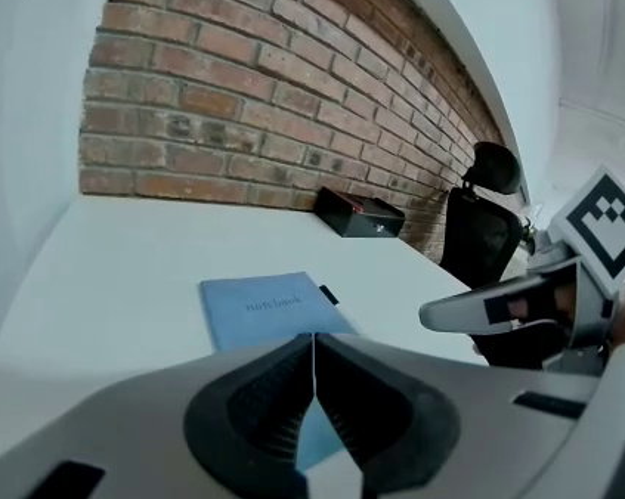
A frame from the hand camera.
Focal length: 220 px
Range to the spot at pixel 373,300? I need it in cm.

About 34.8 cm from the camera.

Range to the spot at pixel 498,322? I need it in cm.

About 13.0 cm from the camera.

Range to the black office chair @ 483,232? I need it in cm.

About 76.6 cm from the camera.

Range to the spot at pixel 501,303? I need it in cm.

About 12.9 cm from the camera.

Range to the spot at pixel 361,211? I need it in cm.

About 51.4 cm from the camera.

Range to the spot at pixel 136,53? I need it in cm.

About 22.9 cm from the camera.

